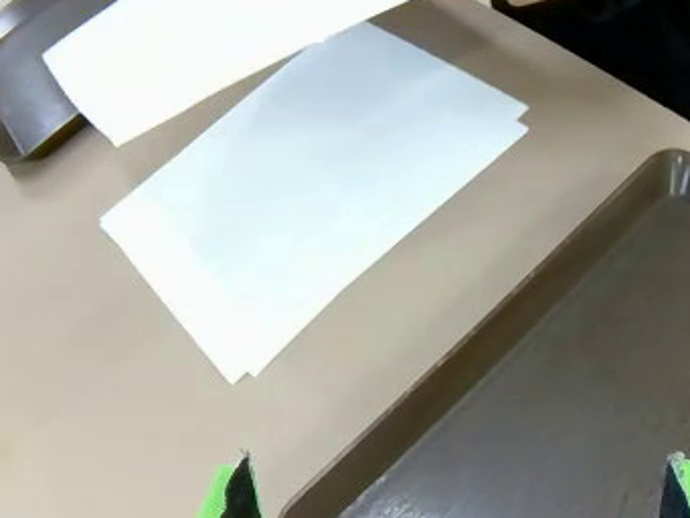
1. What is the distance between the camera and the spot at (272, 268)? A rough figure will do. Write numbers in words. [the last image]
Fifty-four centimetres
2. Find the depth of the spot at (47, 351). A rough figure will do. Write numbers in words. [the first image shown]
Fifty-five centimetres
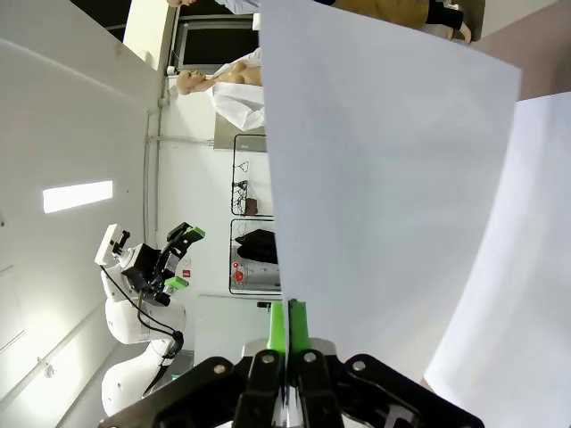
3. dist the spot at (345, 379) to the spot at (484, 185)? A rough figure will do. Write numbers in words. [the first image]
Eighteen centimetres
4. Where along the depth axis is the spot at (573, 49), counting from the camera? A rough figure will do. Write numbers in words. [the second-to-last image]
Seventy centimetres
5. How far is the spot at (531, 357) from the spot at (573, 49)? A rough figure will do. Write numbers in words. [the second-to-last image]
Thirty-nine centimetres
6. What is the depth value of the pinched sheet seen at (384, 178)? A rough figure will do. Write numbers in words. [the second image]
Fifteen centimetres
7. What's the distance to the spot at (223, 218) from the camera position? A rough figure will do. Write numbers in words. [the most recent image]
Four hundred forty-six centimetres
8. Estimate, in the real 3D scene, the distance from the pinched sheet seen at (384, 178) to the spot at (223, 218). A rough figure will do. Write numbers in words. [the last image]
Four hundred forty-one centimetres
